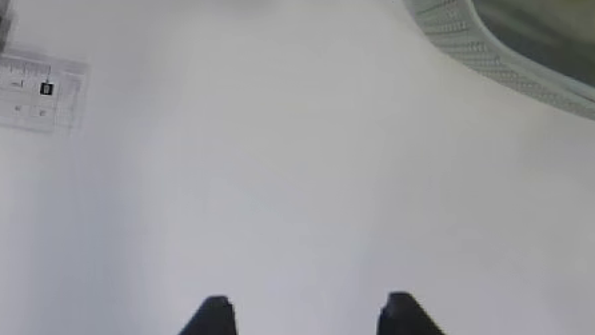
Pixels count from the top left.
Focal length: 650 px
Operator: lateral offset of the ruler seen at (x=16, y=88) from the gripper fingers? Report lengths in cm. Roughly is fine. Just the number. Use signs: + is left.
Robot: 12
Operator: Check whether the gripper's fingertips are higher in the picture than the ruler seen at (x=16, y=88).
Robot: no
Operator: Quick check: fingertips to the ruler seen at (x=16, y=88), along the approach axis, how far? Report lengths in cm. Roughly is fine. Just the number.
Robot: 18
